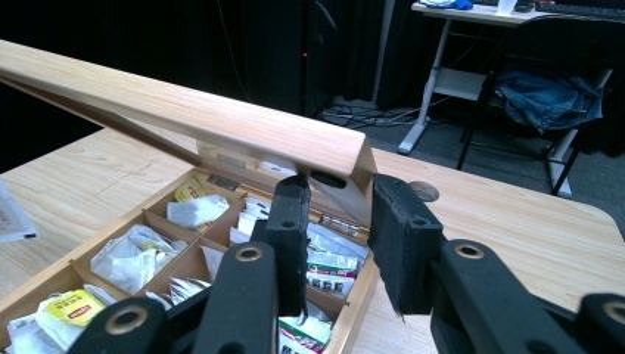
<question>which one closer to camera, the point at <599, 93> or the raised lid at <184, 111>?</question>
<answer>the raised lid at <184, 111></answer>
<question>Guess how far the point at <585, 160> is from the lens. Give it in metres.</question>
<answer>roughly 1.892 m</answer>
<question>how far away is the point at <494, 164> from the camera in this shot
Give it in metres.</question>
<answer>roughly 1.739 m</answer>
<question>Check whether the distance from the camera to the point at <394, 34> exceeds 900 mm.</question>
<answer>yes</answer>
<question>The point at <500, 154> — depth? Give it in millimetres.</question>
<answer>roughly 1826 mm</answer>
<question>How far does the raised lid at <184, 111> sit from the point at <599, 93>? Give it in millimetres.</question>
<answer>roughly 1721 mm</answer>
